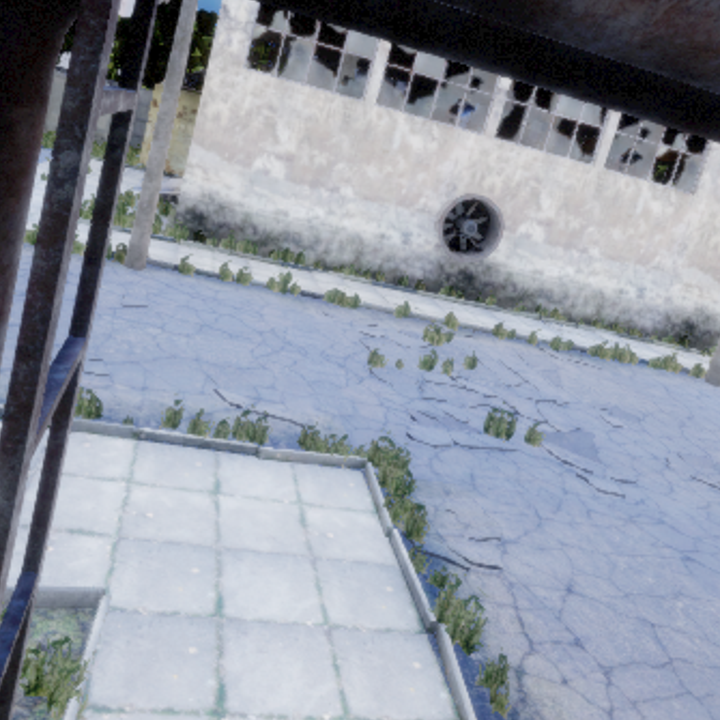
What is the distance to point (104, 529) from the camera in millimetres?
7206

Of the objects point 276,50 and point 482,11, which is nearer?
point 482,11

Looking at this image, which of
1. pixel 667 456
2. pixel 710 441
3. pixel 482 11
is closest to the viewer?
pixel 482 11

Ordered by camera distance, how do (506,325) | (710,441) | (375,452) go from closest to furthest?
1. (375,452)
2. (710,441)
3. (506,325)

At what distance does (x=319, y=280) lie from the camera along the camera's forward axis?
66.0ft

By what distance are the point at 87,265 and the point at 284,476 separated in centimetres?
666

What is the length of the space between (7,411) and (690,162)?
1254 inches

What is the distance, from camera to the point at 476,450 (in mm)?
11563

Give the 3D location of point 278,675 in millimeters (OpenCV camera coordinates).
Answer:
(-673, 2527, 6130)

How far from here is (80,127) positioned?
164cm

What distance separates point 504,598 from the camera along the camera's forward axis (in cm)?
799

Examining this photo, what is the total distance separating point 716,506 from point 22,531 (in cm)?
1061

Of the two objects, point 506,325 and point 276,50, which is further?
point 276,50

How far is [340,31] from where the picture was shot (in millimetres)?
35758

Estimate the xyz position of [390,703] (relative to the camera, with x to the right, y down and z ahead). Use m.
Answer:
(0.25, 2.76, 6.19)

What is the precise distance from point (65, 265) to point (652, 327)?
1021 inches

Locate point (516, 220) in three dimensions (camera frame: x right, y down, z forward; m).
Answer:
(5.23, -4.75, 22.49)

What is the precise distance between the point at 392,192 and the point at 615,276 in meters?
8.74

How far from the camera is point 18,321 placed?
1146 cm

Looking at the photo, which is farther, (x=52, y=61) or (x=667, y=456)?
(x=667, y=456)

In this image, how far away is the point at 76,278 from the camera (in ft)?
47.2

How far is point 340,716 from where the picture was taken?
19.5 ft

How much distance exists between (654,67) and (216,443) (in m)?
8.02
